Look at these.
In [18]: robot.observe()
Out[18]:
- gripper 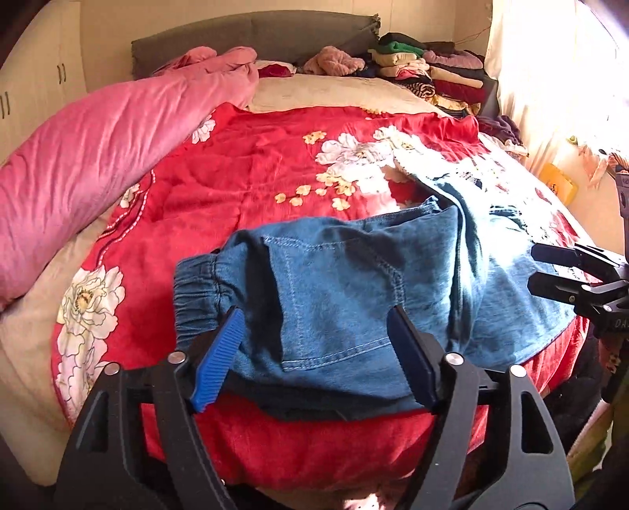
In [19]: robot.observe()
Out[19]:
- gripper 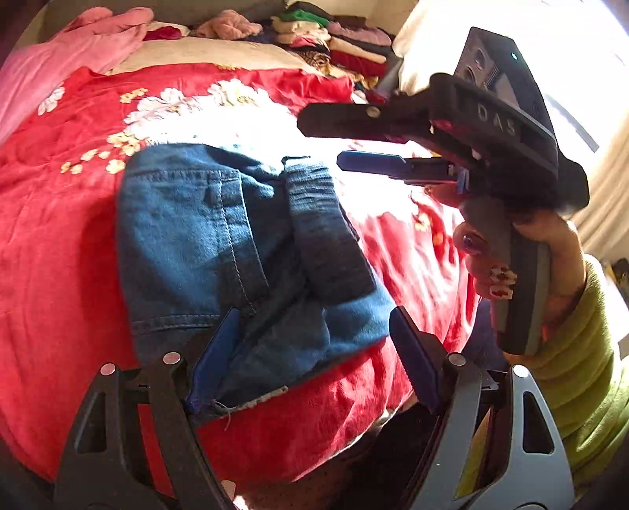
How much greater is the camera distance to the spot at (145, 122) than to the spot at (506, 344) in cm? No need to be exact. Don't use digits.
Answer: Eleven centimetres.
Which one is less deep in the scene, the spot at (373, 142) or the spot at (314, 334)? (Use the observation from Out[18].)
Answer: The spot at (314, 334).
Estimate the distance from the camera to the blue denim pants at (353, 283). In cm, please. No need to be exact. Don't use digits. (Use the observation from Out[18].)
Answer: Twenty centimetres.
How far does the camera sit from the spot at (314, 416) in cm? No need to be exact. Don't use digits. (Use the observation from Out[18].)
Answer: Fourteen centimetres.
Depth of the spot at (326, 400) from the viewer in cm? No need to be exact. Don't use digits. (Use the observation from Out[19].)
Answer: Fifteen centimetres.
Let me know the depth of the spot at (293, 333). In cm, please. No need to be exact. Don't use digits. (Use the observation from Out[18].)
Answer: Fifteen centimetres.
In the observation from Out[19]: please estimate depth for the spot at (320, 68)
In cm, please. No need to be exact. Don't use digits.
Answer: One hundred thirty-two centimetres.
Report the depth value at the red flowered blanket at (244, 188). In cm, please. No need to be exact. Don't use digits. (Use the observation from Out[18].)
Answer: Thirty-two centimetres.
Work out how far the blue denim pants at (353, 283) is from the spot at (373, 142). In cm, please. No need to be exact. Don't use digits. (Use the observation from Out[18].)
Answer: Thirty-four centimetres.
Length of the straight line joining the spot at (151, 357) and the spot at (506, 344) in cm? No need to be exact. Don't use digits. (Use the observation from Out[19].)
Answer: Twenty-one centimetres.
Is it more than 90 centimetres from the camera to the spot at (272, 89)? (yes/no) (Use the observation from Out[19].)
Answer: No.
